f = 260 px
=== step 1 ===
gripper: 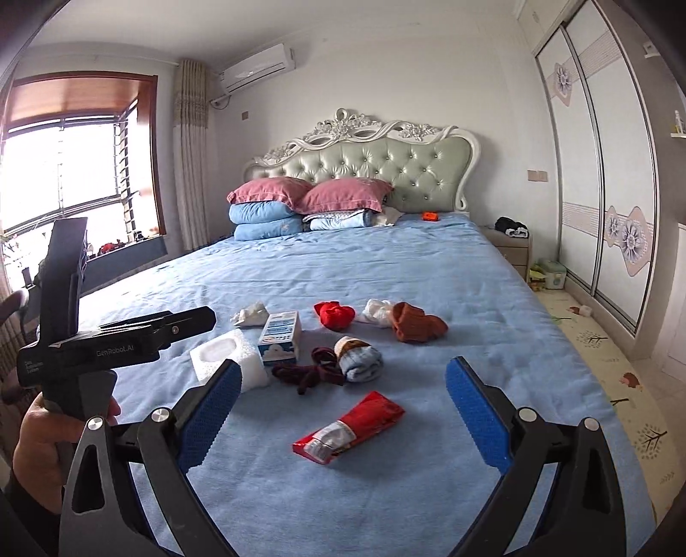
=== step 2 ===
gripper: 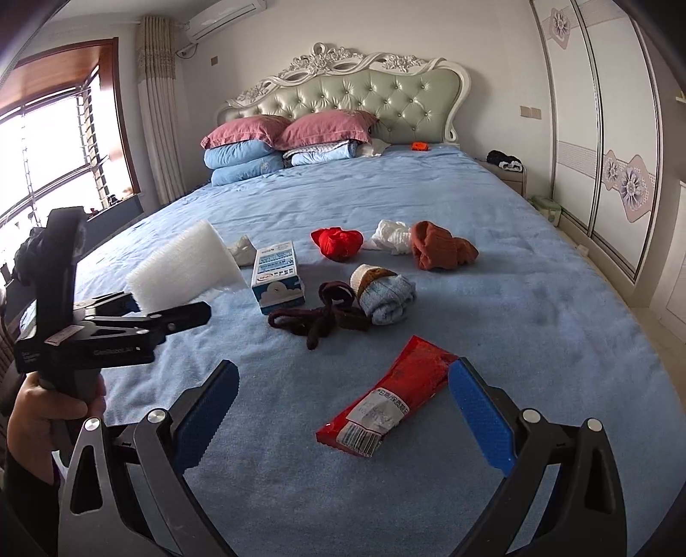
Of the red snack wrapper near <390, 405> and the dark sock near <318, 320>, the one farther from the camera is the dark sock.
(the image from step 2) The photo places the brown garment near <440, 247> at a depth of 28.9 cm.
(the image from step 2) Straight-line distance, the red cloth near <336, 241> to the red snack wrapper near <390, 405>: 22.0 cm.
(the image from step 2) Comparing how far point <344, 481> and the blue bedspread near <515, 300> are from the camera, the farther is the blue bedspread near <515, 300>.
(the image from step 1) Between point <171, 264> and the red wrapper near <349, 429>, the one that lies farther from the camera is point <171, 264>.
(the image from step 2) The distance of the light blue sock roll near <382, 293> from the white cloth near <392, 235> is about 13.9 cm.
